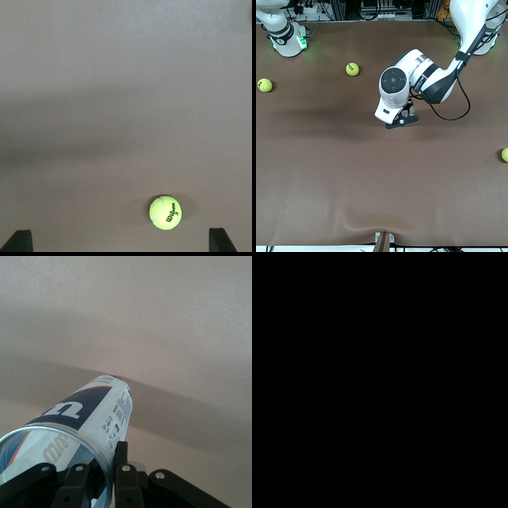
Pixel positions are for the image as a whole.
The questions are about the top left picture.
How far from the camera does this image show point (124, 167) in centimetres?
63.8

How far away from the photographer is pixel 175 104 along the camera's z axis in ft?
1.964

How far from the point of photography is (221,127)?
0.609 metres

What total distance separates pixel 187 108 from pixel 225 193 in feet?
0.691

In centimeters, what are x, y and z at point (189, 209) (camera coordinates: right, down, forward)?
(14.1, 18.7, 66.1)

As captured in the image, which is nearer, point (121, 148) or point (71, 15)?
point (71, 15)

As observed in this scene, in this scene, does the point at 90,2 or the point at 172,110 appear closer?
the point at 90,2

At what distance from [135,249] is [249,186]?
0.295 m

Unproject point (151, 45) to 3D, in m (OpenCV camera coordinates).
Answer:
(0.050, -0.155, 0.569)

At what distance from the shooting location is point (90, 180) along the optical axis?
2.123 feet

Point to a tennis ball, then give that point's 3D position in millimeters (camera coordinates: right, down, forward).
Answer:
(165,212), at (83, 179, 614)

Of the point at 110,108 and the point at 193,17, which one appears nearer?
the point at 193,17

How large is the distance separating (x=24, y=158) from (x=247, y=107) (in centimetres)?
47.4

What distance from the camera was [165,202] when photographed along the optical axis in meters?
0.620

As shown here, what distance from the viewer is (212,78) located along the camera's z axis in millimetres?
583

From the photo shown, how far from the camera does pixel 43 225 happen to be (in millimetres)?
679

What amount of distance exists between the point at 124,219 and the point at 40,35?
0.423m

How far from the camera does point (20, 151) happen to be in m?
0.633
